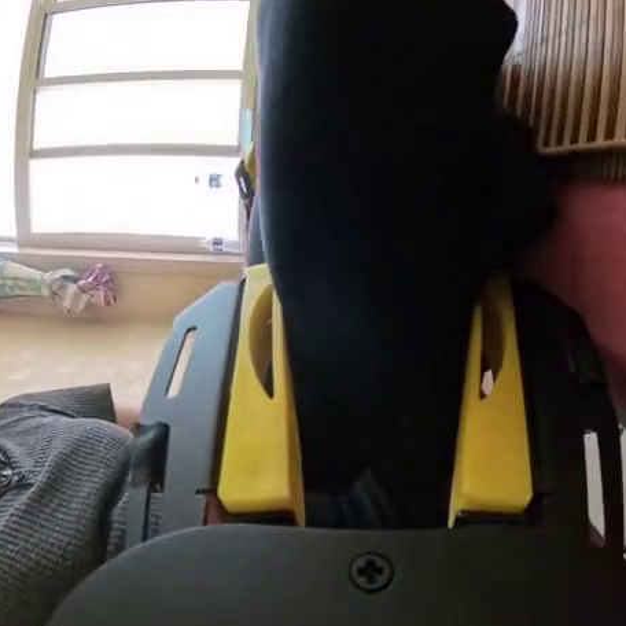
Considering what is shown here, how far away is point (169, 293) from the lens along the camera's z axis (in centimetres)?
203.9

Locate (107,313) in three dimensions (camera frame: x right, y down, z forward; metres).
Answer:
(-1.147, 0.021, 1.998)

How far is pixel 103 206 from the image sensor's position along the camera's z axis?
6.574 feet

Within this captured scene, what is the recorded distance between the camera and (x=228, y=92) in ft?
5.89

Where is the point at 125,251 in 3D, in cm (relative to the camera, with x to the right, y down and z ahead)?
(-106.9, -32.2, 203.4)

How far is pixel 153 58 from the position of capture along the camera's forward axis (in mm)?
1719

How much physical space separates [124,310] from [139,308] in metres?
0.09

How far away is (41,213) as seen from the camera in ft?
6.52

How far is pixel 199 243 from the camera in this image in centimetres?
203.7

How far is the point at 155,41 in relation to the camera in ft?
5.53

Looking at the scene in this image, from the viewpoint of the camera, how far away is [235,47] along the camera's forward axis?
5.609 ft

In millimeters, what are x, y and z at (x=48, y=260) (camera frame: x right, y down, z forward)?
(-1514, -261, 1910)

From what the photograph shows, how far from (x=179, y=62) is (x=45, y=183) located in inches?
41.83

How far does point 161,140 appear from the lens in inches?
74.25
